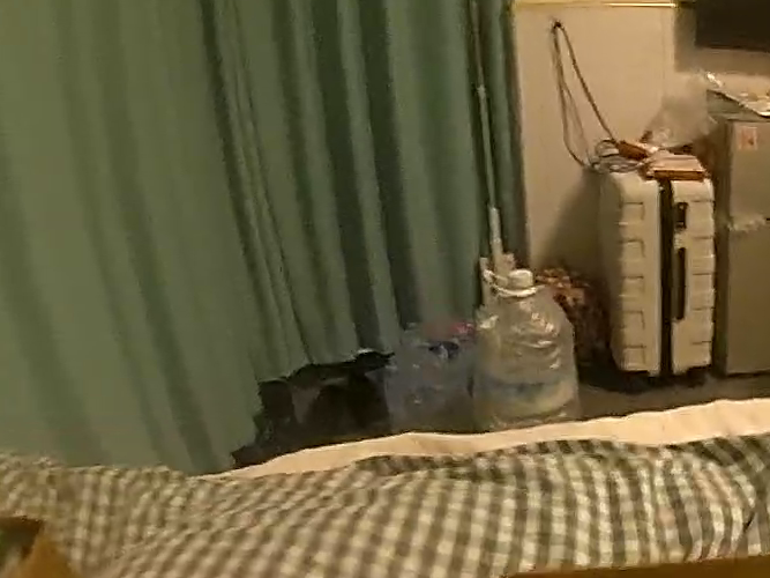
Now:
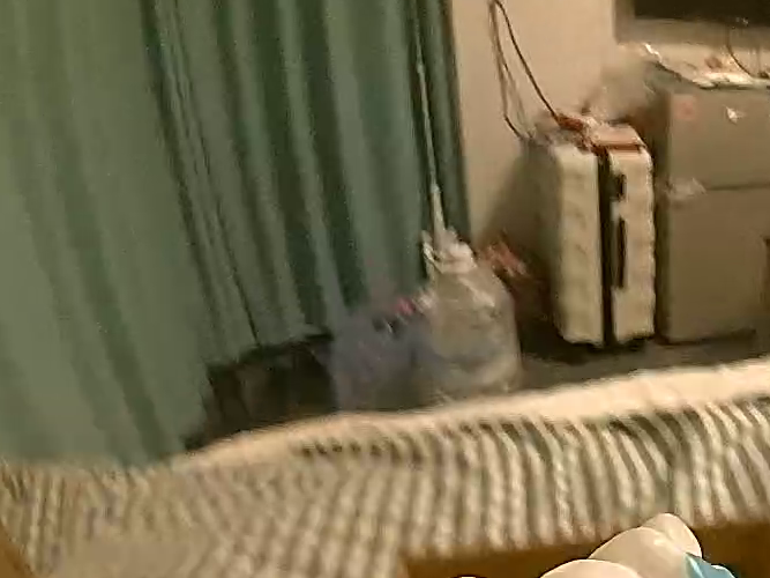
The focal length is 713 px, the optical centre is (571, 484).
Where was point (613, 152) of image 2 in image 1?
[675, 180]
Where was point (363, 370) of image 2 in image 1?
[417, 393]
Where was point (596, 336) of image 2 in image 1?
[653, 366]
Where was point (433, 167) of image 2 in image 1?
[492, 190]
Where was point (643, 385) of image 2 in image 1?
[721, 412]
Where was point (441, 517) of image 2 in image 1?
[524, 537]
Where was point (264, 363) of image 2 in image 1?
[317, 381]
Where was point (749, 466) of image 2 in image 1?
out of view
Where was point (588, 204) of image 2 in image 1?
[649, 232]
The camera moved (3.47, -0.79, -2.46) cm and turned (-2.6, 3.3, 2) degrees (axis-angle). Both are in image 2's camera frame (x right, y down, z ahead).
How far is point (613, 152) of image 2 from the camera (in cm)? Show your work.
In image 1: (675, 180)
Lens distortion: too large to triangulate
Depth ~ 176.8 cm
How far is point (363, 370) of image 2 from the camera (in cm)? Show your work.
In image 1: (417, 393)
Lens distortion: too large to triangulate
Depth ~ 190.8 cm
